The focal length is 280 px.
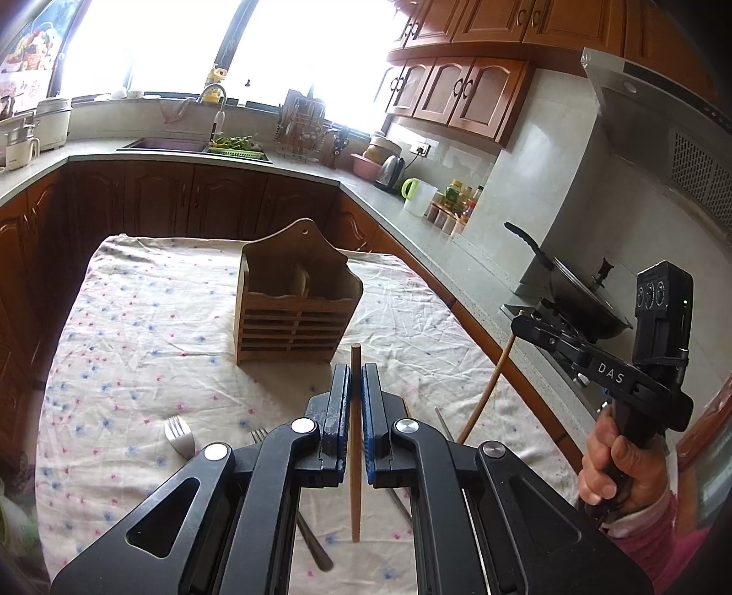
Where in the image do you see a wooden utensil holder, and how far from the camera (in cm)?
[298,311], 33.6 cm

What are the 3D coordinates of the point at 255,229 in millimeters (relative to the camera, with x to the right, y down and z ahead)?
(-494, -362, 1365)

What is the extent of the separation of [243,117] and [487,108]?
1.366 meters

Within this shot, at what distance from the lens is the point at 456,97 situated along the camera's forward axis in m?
0.996

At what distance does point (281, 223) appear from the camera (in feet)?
4.572

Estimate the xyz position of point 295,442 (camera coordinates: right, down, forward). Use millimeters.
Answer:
(-15, 38, 68)

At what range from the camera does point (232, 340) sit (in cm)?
38.1

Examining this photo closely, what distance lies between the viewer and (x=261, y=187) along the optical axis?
4.039ft

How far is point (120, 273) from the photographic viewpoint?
1.260 ft

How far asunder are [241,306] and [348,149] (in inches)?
68.52

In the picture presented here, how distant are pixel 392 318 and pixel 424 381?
0.527 ft

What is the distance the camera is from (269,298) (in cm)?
30.9

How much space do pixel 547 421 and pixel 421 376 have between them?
12.56 inches

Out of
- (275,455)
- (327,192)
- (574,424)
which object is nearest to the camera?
(275,455)

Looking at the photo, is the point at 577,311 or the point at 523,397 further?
the point at 577,311

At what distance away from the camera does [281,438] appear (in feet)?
0.223

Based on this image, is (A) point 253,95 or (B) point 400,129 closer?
(A) point 253,95

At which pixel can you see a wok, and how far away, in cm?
(581, 293), 54.5 cm

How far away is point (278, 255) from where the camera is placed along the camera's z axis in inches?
13.72

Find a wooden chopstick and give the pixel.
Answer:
(356, 440)

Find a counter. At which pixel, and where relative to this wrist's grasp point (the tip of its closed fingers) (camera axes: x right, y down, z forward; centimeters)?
(458, 270), offset (32.8, -12.7, 69.6)
